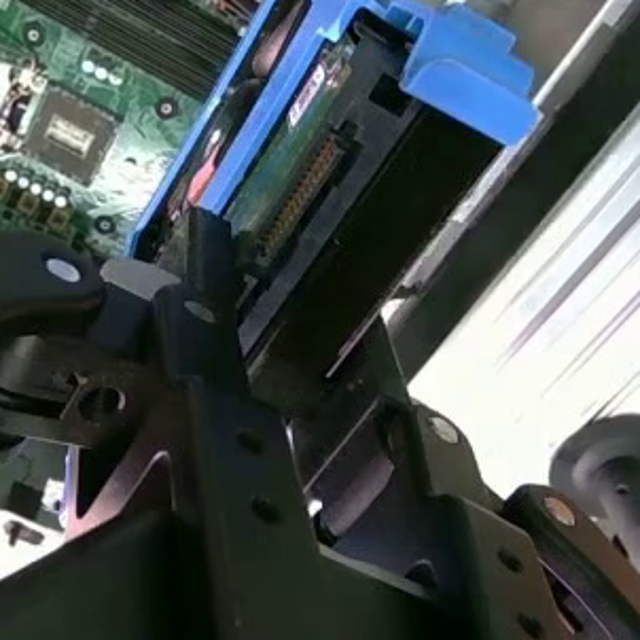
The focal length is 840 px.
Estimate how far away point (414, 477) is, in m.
0.115
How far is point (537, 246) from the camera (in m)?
0.475
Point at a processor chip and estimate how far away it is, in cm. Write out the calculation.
Pixel: (70, 134)
Opposite edges: (34, 118), (104, 153)
Apparent size = √((104 - 34)² + (153 - 118)²) = 78 px
Real size ≈ 4.0 cm
Distance from the camera = focal length · real size / apparent size = 840 · 4.0 / 78 = 43.1 cm
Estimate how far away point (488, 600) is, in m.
0.086
